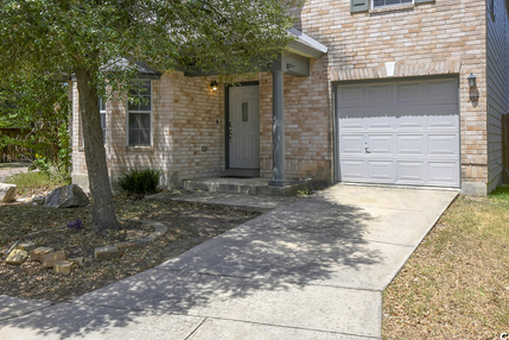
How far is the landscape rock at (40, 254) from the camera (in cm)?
594.1
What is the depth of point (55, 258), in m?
5.71
